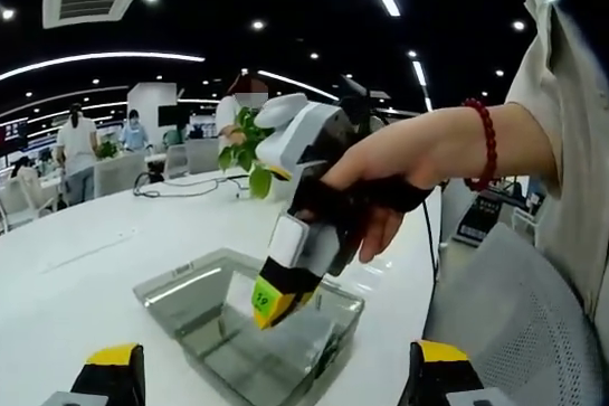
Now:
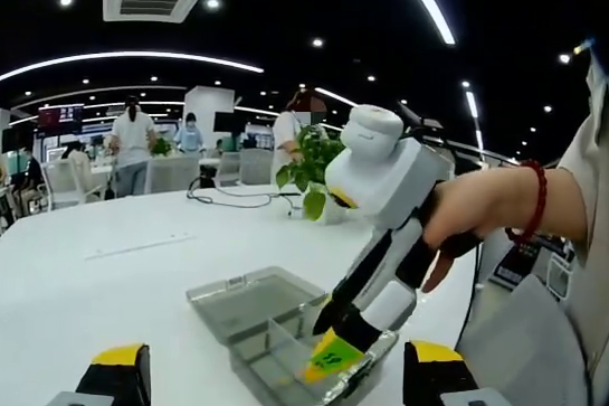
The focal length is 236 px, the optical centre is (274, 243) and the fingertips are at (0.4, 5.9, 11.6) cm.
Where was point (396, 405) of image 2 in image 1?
[375, 378]
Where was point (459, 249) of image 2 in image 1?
[402, 203]
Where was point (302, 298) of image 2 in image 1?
[253, 276]
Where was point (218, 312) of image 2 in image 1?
[167, 305]
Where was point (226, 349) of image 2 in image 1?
[178, 344]
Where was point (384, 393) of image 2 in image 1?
[359, 365]
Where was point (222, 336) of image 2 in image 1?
[173, 329]
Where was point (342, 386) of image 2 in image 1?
[309, 366]
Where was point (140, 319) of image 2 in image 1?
[95, 324]
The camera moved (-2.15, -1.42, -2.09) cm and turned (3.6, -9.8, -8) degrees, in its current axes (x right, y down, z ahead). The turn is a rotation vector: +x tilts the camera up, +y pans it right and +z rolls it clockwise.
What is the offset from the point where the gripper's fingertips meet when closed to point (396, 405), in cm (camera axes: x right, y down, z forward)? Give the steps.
Match in image 1: (375, 378)
Lens distortion: too large to triangulate
Depth by eye ≈ 18.7 cm
Right of the camera ≈ 13.2 cm
Down from the camera ≈ 17.7 cm
From the fingertips = (right, down, depth) - fingertips = (13.2, 17.7, 18.7) - (0.4, 5.9, 11.6) = (12.8, 11.8, 7.1) cm
Between the fingers? no
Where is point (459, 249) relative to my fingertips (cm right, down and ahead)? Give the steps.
Match in image 1: (402, 203)
Lens distortion: too large to triangulate
Depth by eye ≈ 15.1 cm
Right of the camera ≈ 15.3 cm
Down from the camera ≈ 0.6 cm
From the fingertips = (right, down, depth) - fingertips = (15.3, 0.6, 15.1) - (0.4, 5.9, 11.6) = (14.9, -5.3, 3.5) cm
Between the fingers? no
